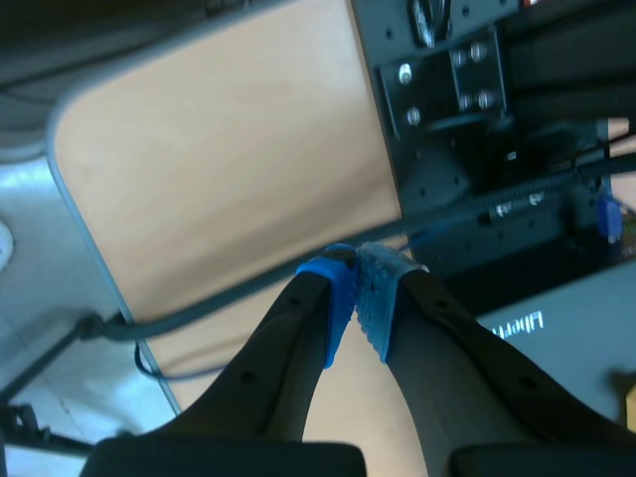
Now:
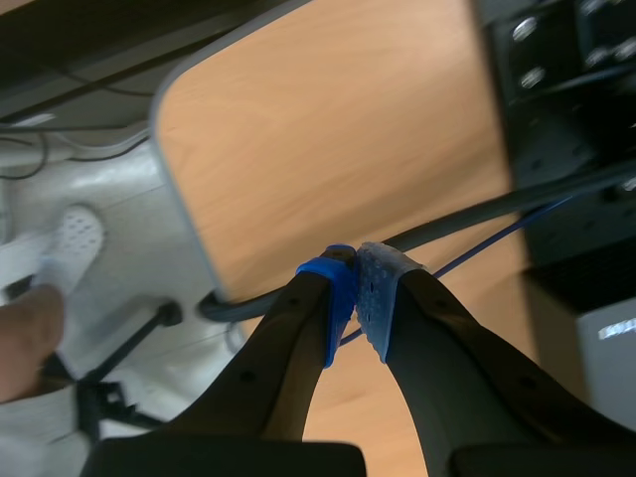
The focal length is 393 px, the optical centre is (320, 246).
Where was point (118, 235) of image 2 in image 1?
[30, 243]
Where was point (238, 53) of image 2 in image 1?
[139, 78]
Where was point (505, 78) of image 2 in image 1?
[393, 115]
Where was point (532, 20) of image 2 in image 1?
[414, 66]
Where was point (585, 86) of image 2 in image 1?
[461, 126]
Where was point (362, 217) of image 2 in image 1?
[266, 237]
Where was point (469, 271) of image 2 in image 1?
hidden
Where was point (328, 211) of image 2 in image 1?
[233, 232]
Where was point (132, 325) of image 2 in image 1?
[46, 340]
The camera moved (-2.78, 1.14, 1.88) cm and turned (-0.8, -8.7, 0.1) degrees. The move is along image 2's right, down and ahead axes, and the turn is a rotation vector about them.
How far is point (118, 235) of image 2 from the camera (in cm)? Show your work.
Same point in image 1: (30, 243)
Lens distortion: small
With the camera's turn undone = (30, 243) rotated by (0.8, 8.7, -0.1) degrees = (113, 238)
Parallax in x = 113 - 118 = -5 px, too small to triangulate
Depth by eye ≈ 105.5 cm
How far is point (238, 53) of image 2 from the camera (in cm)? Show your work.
Same point in image 1: (139, 78)
Lens distortion: small
With the camera's turn undone = (139, 78) rotated by (0.8, 8.7, -0.1) degrees = (206, 81)
Parallax in x = 206 - 238 = -32 px
Pixels from centre = 206 - 320 = -114 px
Depth = (focal length · move right - pixels from centre · move ahead) / parallax = (393 · (-2.78) - (-114) · 1.88) / (-32) = (-1092.54 - (-214.32)) / (-32) = -878.22 / (-32) = 27.4 cm
